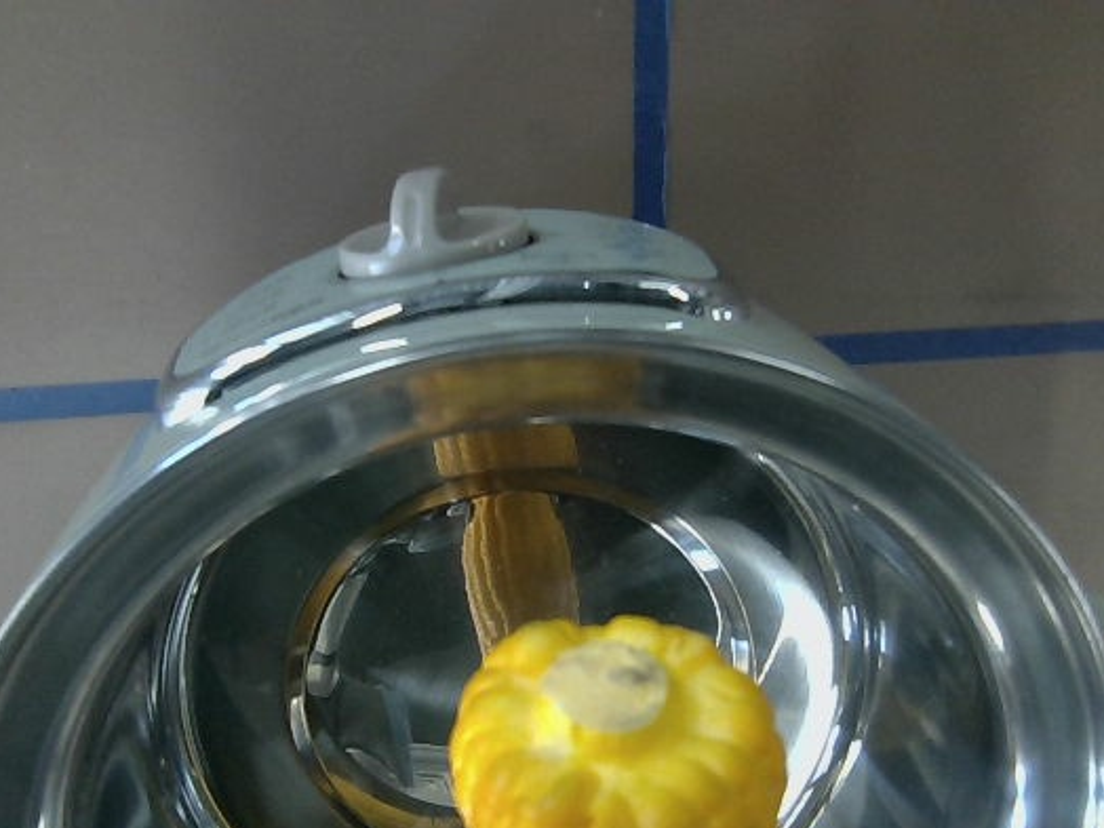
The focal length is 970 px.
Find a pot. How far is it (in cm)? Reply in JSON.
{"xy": [472, 422], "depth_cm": 16.8}
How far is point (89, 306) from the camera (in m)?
0.279
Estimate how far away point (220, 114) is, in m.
0.266
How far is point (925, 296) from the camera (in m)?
0.302
